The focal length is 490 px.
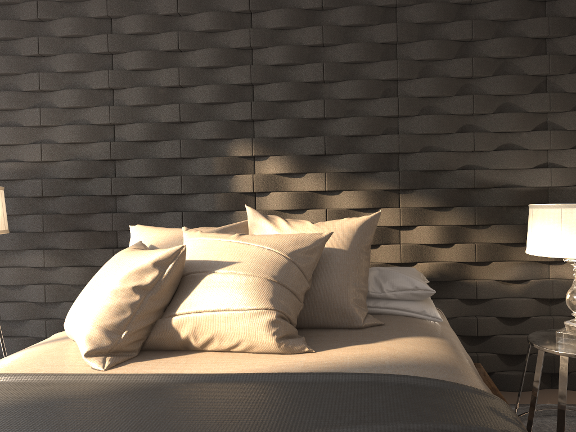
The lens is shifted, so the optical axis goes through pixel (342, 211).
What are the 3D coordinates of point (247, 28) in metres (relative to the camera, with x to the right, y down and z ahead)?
(-0.53, -1.01, 2.74)

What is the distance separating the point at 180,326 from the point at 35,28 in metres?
2.17

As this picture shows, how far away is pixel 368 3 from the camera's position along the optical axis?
8.85ft

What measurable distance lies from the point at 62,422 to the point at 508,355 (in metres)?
2.21

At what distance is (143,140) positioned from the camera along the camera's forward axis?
108 inches

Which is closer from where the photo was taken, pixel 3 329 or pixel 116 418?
pixel 116 418

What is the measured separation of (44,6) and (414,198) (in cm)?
233

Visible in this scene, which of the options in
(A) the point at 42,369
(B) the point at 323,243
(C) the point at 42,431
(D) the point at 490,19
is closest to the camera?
(C) the point at 42,431

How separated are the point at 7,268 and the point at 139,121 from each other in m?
1.12

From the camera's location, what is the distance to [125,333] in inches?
63.9

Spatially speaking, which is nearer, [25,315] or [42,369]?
[42,369]

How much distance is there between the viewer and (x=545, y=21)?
8.59 feet

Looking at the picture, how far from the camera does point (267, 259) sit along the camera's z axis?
1787 mm

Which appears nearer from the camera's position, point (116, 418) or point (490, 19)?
point (116, 418)

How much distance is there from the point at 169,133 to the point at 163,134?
31mm

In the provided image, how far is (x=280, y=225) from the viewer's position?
2.16 meters

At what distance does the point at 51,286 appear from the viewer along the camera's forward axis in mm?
2788

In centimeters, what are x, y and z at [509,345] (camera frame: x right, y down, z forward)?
(89, 72, 265)

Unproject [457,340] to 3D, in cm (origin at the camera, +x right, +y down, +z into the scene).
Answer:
(47, 53, 204)

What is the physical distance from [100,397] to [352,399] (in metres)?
0.65

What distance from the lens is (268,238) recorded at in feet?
6.16

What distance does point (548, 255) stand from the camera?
213 cm

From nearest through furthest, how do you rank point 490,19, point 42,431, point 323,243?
point 42,431
point 323,243
point 490,19
